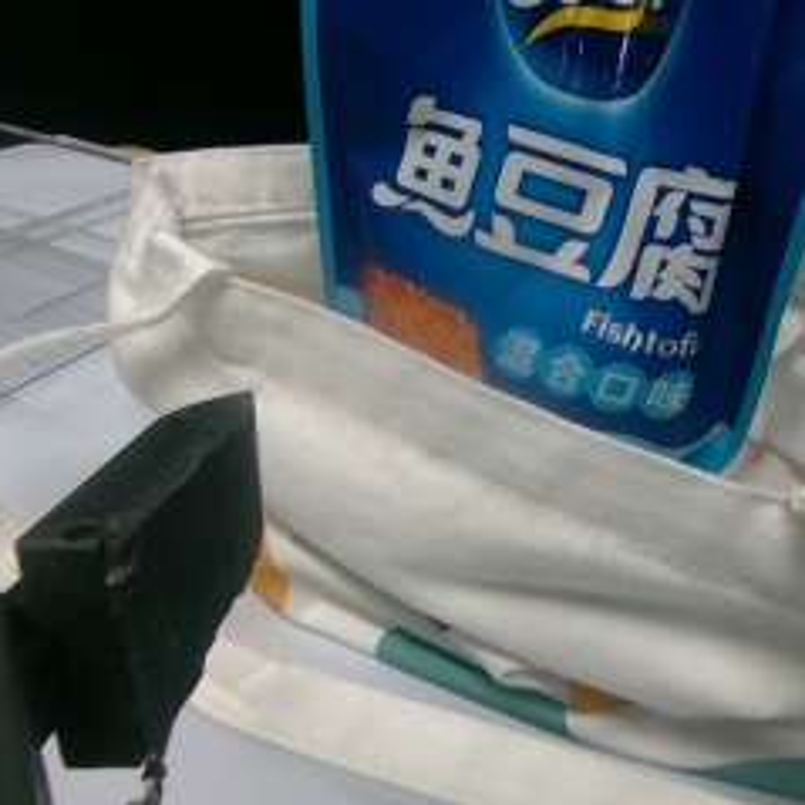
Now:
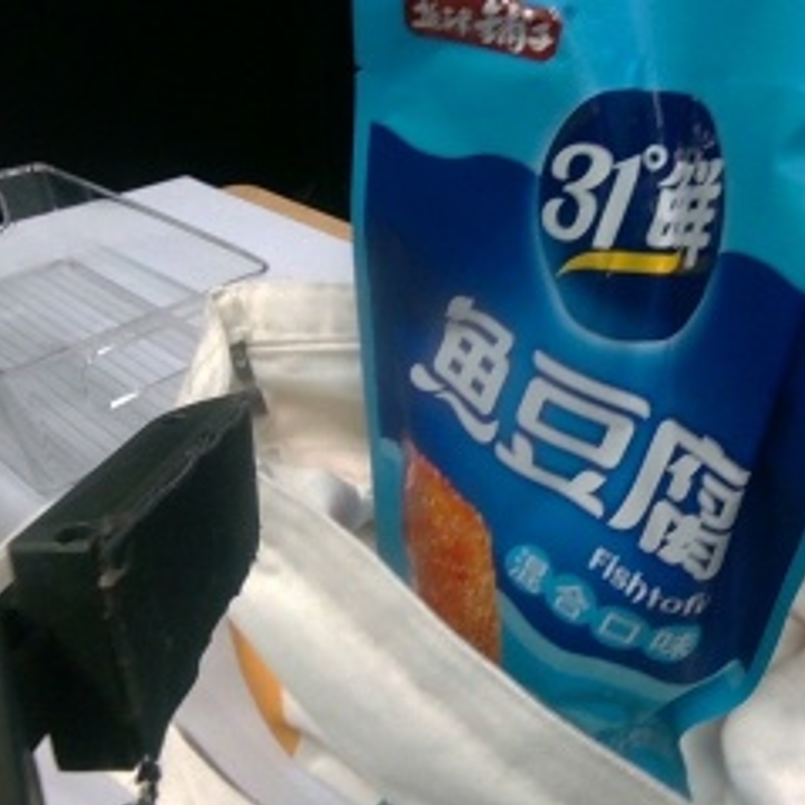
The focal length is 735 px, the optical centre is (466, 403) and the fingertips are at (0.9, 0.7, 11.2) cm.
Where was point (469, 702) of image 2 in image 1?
[490, 448]
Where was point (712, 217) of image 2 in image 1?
out of view
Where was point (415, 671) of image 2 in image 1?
[427, 438]
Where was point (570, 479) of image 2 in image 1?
[554, 252]
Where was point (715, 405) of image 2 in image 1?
[695, 137]
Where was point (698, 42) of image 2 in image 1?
out of view
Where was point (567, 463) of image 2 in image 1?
[549, 235]
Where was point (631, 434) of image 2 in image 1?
[610, 195]
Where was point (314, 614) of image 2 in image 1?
[307, 418]
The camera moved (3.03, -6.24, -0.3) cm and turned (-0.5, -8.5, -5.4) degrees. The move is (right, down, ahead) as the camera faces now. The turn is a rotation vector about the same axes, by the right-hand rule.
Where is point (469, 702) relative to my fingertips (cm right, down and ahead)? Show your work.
Match in image 1: (490, 448)
Lens distortion: small
With the camera's turn undone = (490, 448) rotated by (0.5, 8.5, 5.4) degrees = (596, 449)
Parallax in y = 449 - 702 = -253 px
Pixels from centre = 449 - 403 = 46 px
Depth = (focal length × move down - pixels from centre × move ahead) / parallax = (735 × (-6.24) - 46 × (-0.3)) / (-253) = (-4586.4 - (-13.8)) / (-253) = -4572.6 / (-253) = 18.1 cm
Right of the camera = (x - centre x) × depth / focal length = (469 - 466) × 18.1 / 735 = 0.1 cm
Down from the camera = (y - centre y) × depth / focal length = (702 - 403) × 18.1 / 735 = 7.4 cm
From the fingertips = (right, down, depth) - fingertips = (0.1, 7.4, 18.1) - (0.9, 0.7, 11.2) = (-0.8, 6.7, 6.9) cm
Is that point where the fingertips would close? no
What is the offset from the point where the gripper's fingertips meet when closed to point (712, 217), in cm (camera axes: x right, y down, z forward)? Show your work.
Match in image 1: out of view, so can't triangulate
Depth ≈ 16.5 cm
Right of the camera = (x - centre x) × depth / focal length = (712 - 466) × 16.5 / 735 = 5.5 cm
Down from the camera = (y - centre y) × depth / focal length = (217 - 403) × 16.5 / 735 = -4.2 cm
From the fingertips = (right, down, depth) - fingertips = (5.5, -4.2, 16.5) - (0.9, 0.7, 11.2) = (4.6, -4.9, 5.3) cm
Is that point where the fingertips would close? no
